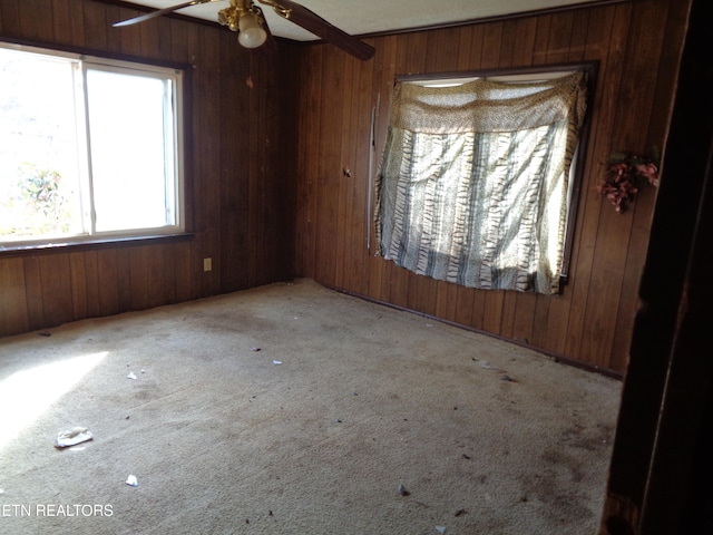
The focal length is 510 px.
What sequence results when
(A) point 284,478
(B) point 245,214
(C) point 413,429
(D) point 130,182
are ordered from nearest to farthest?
(A) point 284,478 → (C) point 413,429 → (D) point 130,182 → (B) point 245,214

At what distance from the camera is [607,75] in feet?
10.5

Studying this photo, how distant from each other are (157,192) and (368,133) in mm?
1890

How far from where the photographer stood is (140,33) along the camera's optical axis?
12.9 feet

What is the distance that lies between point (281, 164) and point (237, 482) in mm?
3559

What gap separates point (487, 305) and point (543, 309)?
44cm

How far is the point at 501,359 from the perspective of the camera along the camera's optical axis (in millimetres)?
3605

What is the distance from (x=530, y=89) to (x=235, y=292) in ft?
10.2

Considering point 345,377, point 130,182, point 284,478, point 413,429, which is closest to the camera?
point 284,478

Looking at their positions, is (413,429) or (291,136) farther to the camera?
(291,136)

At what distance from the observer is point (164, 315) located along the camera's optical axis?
164 inches

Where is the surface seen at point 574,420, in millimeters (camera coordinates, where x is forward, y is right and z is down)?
(2803, 1186, 834)

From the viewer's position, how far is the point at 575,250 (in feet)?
11.3

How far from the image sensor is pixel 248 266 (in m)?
5.06

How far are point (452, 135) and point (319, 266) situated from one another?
1.98 metres

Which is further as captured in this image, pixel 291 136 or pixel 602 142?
pixel 291 136

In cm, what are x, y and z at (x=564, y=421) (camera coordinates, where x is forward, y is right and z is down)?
(279, 112, 83)

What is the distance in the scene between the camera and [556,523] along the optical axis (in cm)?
200

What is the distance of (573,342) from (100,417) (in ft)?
9.68

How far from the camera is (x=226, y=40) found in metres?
4.46

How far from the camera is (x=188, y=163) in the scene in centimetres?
439

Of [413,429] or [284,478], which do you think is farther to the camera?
[413,429]

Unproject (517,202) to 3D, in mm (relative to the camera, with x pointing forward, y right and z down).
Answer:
(3666, 1146, -464)
